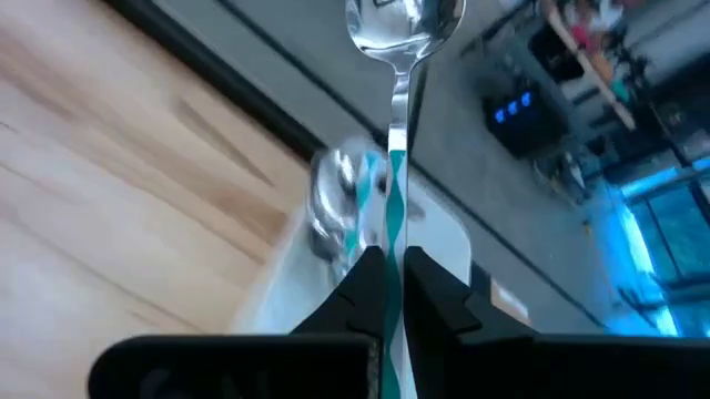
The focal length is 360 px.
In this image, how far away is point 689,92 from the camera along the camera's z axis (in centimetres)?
310.1

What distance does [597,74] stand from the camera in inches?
109.15

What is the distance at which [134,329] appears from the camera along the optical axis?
20.4 centimetres

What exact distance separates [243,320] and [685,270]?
185.22 inches

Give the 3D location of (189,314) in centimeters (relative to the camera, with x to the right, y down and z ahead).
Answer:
(-10.9, 7.2, 22.6)

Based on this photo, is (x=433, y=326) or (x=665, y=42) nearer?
(x=433, y=326)

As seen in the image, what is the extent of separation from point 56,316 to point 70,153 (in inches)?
3.88

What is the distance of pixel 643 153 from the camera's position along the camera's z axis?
353.2 cm

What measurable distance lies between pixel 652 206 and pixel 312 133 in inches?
193.84

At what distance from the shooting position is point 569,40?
2.645 metres

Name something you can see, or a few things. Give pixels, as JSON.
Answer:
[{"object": "teal-handled spoon", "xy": [399, 67]}]

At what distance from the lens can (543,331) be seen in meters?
2.212

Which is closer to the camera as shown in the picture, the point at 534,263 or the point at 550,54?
the point at 534,263

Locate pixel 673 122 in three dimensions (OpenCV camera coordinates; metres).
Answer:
(2.778, -0.688, 3.181)

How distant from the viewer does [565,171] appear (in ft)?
11.638

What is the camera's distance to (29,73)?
0.738 ft

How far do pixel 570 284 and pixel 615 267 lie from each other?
1170mm

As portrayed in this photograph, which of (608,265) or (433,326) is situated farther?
(608,265)
